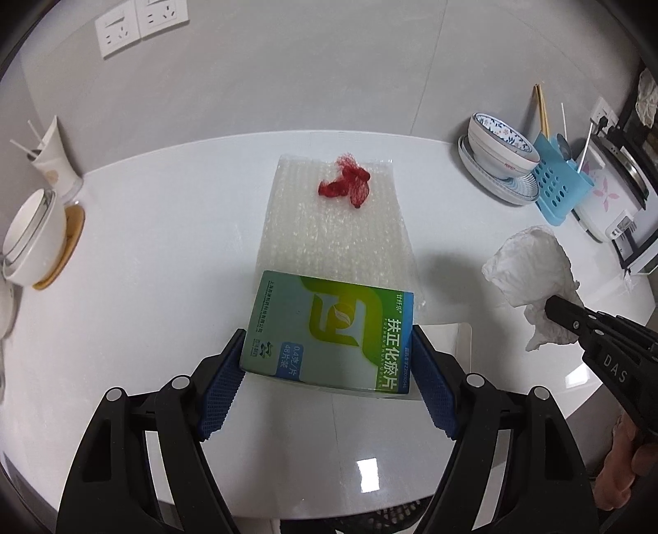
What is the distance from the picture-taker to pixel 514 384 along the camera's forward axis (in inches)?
8.52

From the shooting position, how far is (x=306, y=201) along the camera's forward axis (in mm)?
318

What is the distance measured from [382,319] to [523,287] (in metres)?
0.12

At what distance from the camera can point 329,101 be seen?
355 millimetres

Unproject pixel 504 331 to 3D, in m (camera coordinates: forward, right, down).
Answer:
(0.249, 0.219, 0.075)

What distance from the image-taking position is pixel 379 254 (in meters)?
0.29

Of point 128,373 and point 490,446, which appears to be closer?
point 490,446

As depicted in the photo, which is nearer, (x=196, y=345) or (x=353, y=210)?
(x=196, y=345)

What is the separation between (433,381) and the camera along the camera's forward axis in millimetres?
80

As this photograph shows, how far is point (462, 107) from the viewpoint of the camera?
1.170ft

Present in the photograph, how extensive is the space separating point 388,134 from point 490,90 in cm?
23.7

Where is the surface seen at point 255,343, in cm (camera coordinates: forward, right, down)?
(10.0, -2.9, 3.0)

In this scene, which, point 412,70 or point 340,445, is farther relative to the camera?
point 412,70

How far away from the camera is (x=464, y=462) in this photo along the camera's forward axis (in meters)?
0.04

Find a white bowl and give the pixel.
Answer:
[32,242]

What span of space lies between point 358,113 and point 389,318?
0.40m

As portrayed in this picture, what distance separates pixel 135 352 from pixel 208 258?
141 millimetres

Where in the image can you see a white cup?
[54,160]

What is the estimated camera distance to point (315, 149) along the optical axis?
377mm
